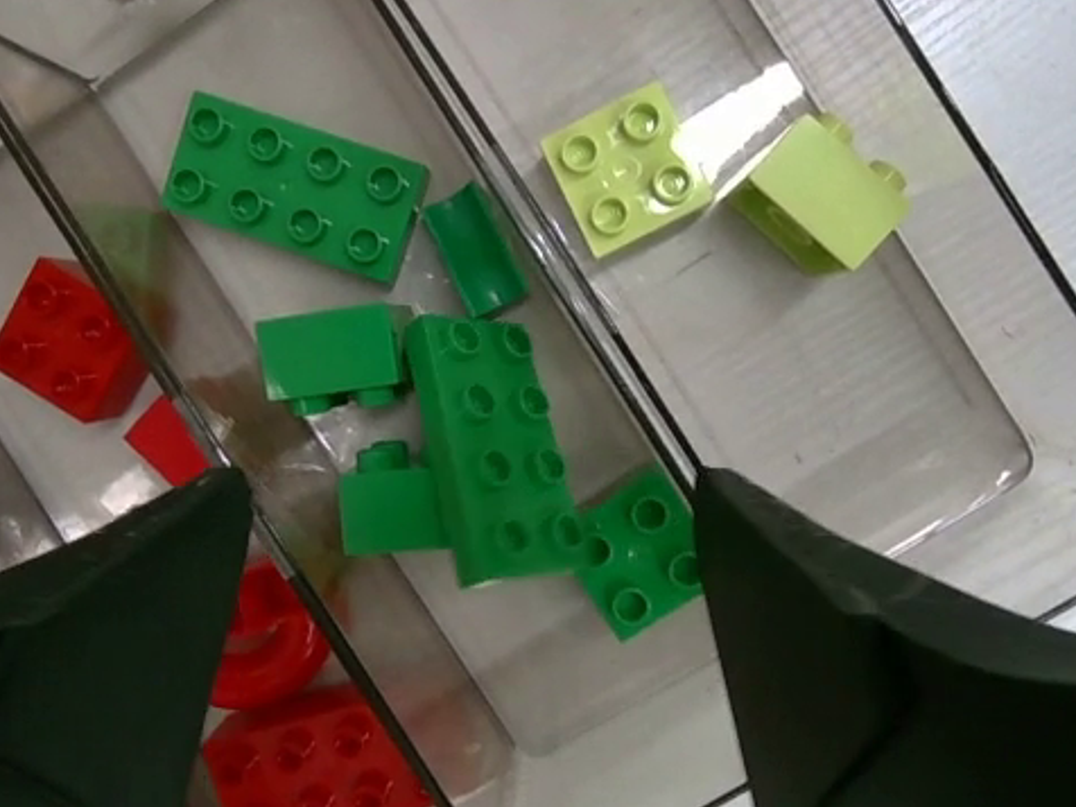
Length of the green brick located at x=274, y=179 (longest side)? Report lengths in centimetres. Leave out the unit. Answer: 6.4
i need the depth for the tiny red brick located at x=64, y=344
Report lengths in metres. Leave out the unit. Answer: 0.223
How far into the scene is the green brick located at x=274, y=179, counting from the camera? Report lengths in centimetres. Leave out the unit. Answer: 22.3
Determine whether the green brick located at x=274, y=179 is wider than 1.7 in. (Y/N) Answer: N
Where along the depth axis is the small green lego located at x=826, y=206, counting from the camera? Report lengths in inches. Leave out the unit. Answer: 7.6
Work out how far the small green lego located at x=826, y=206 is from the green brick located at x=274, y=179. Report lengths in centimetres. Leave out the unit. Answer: 13.2
